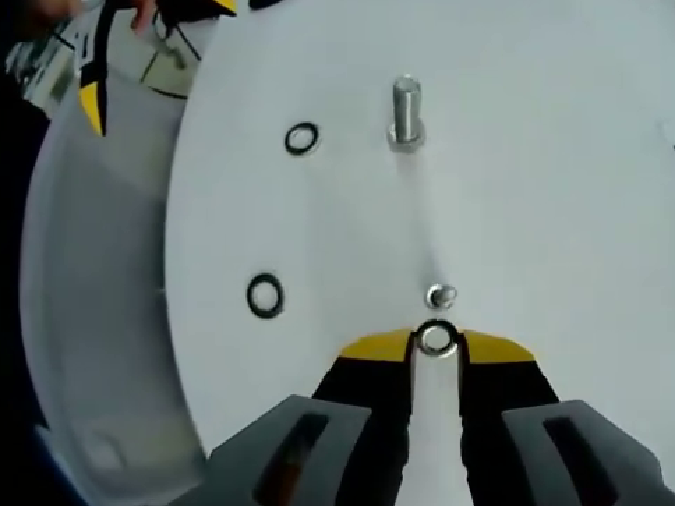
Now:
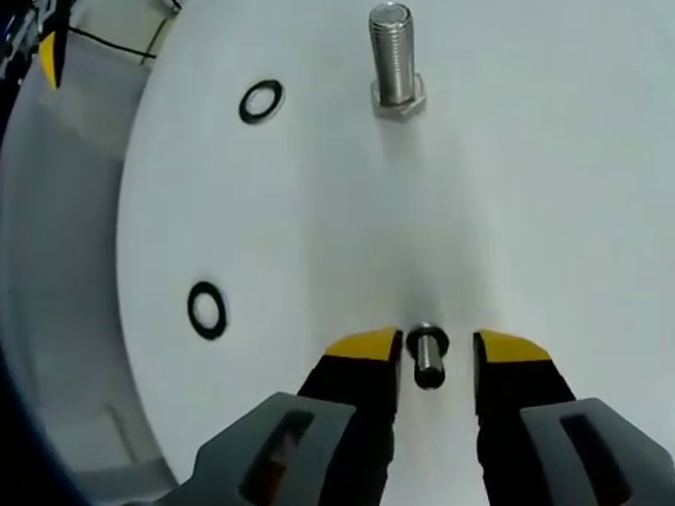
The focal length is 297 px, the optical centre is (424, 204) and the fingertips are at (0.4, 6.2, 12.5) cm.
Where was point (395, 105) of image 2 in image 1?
[406, 141]
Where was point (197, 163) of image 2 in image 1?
[249, 186]
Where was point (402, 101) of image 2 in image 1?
[411, 138]
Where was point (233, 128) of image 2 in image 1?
[279, 160]
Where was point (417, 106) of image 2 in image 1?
[422, 140]
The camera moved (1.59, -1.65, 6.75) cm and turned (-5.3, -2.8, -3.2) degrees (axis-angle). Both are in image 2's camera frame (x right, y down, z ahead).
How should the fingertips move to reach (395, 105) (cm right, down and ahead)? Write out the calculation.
Match in image 1: (406, 141)
Lens distortion: small
Without the rotation = (406, 141) rotated by (5.3, 2.8, 3.2) degrees = (425, 111)
Shift in x = 425 - 395 = 30 px
Pixels from centre = 425 - 424 = 1 px
Depth = (focal length · move right - pixels from centre · move ahead) / shift = (297 · 1.59 - 1 · 6.75) / 30 = (472.23 - 6.75) / 30 = 465.48 / 30 = 15.5 cm
Right of the camera ≈ -1.6 cm
Down from the camera ≈ -5.4 cm
From the fingertips = (right, down, depth) - fingertips = (-1.6, -5.4, 15.5) - (0.4, 6.2, 12.5) = (-2.0, -11.6, 3.0) cm
If I closed now, would that point be between the fingertips? no
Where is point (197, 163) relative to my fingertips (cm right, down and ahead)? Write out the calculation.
Match in image 1: (249, 186)
Lens distortion: too large to triangulate
Estimated depth ≈ 15.5 cm
Right of the camera ≈ -15.3 cm
Down from the camera ≈ -2.7 cm
From the fingertips = (right, down, depth) - fingertips = (-15.3, -2.7, 15.5) - (0.4, 6.2, 12.5) = (-15.7, -8.9, 3.0) cm
If I closed now, would that point be between the fingertips? no
